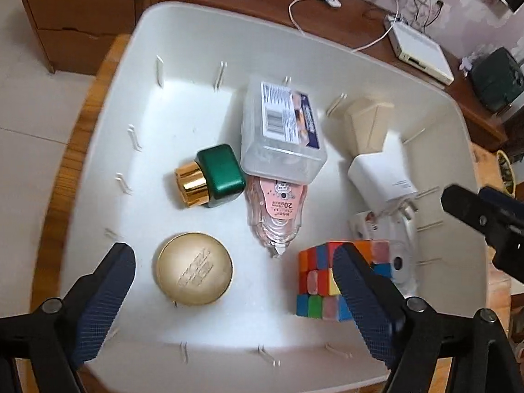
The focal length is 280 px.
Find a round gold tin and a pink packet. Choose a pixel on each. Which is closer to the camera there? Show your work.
Round gold tin: pixel (194, 268), depth ≈ 18.0 cm
Pink packet: pixel (279, 213), depth ≈ 20.7 cm
Comparison: 18.0 < 20.7
Closer to the camera: round gold tin
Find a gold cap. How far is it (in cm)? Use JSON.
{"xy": [193, 184], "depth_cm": 18.6}
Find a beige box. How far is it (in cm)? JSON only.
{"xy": [369, 125], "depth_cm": 22.6}
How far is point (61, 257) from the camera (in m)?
0.176
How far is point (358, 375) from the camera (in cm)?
12.0
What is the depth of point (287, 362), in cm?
15.5
